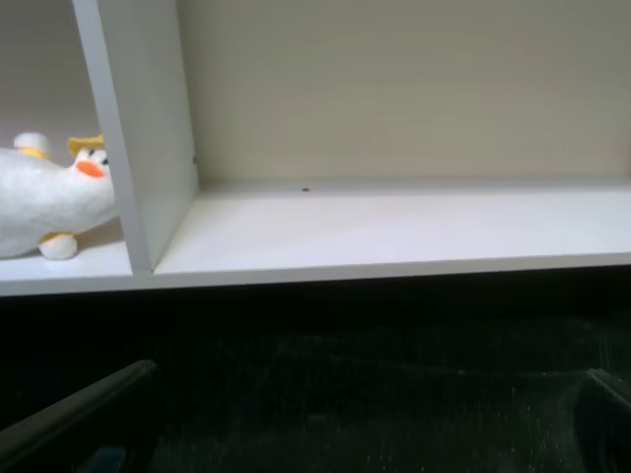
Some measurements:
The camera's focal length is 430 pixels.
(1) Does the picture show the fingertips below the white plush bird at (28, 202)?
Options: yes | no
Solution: yes
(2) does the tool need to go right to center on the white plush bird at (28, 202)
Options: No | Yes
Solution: No
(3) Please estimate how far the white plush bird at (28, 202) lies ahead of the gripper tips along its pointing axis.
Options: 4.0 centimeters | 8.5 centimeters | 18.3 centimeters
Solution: 18.3 centimeters
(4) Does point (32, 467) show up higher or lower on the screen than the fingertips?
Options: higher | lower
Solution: lower
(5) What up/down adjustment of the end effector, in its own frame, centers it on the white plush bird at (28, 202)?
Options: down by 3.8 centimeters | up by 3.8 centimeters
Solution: down by 3.8 centimeters
